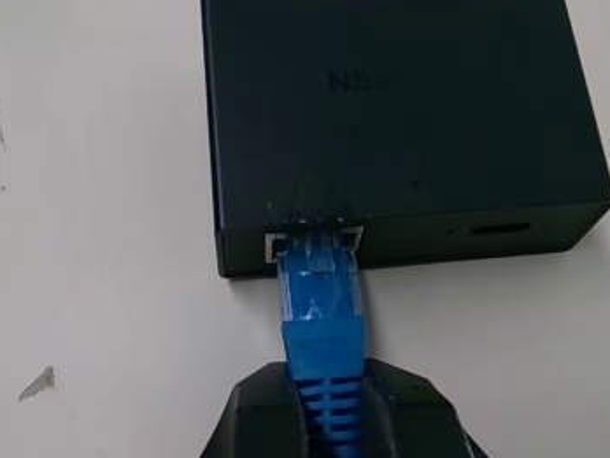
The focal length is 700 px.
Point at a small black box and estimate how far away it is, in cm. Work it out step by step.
Pixel: (400, 100)
Endpoints: (211, 125), (588, 96)
Size in pixels = sqrt((588 - 211)^2 + (125 - 96)^2) = 378 px
Real size: about 5.2 cm
Distance from the camera = focal length * real size / size in pixels = 700 * 5.2 / 378 = 9.6 cm
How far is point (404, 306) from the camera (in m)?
0.112
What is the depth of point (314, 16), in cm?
9.7
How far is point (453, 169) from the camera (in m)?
0.091
